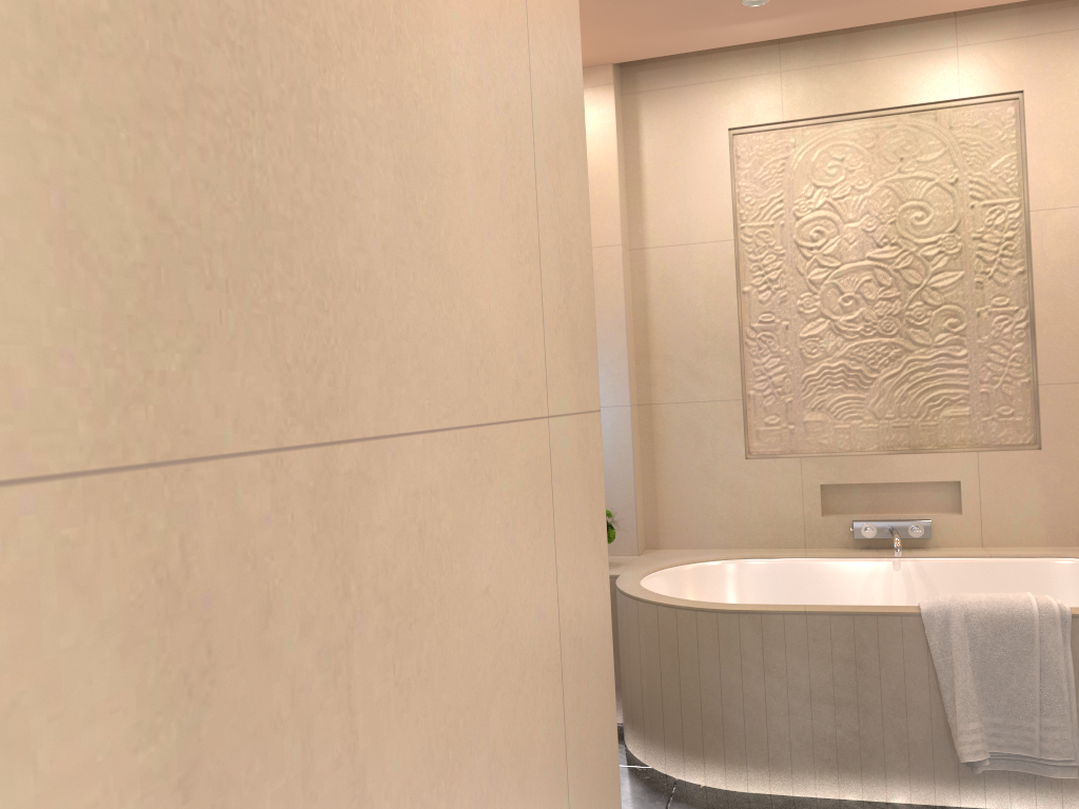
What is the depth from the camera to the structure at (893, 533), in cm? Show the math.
Edge pixels: (853, 536), (931, 535)
Physical size parallel to the image plane ≈ 29.2 cm
Apparent size = √((931 − 853)² + (536 − 535)²) = 78 px
Focal length ≈ 930 px
Distance from the camera = focal length × physical size / apparent size = 930 × 29.2 / 78 = 348.2 cm
